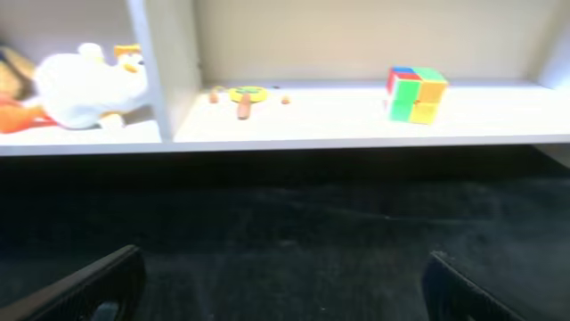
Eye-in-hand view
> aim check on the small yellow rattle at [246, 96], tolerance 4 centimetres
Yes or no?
no
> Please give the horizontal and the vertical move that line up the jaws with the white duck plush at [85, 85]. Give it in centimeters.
Needs 19 centimetres left and 1 centimetre up to point at the white duck plush at [85, 85].
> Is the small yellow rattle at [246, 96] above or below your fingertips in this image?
The small yellow rattle at [246, 96] appears above the fingertips in the image.
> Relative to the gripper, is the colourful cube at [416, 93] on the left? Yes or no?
no
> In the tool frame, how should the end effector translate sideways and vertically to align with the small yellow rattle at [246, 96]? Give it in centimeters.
In the gripper's own frame, pointing the fingers straight at the small yellow rattle at [246, 96] calls for a shift of 5 centimetres left and 3 centimetres down.
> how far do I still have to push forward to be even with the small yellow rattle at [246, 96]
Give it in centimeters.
Around 30 centimetres forward.
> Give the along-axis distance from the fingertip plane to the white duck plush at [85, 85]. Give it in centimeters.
19 centimetres.
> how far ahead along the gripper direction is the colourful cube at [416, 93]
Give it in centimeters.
I'd say 24 centimetres.
